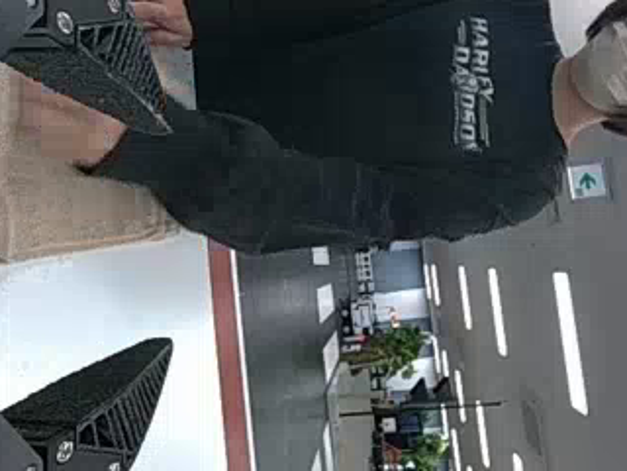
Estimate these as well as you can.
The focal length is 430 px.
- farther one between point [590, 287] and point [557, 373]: point [557, 373]
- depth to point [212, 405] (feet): 2
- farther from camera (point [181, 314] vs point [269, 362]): point [269, 362]
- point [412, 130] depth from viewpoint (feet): 2
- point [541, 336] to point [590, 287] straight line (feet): 5
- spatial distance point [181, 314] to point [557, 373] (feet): 15
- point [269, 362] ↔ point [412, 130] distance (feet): 11
